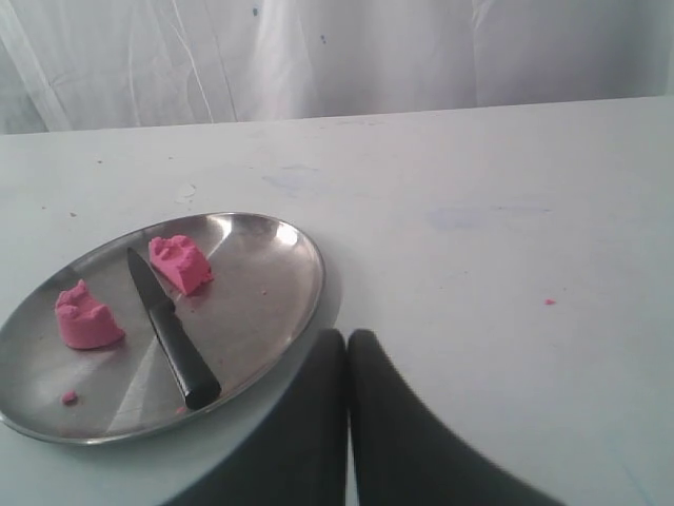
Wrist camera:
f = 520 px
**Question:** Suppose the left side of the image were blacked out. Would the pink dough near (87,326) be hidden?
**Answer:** Yes.

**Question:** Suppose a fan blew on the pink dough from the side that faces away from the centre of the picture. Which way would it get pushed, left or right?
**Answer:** Right.

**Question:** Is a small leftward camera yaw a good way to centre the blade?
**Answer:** Yes.

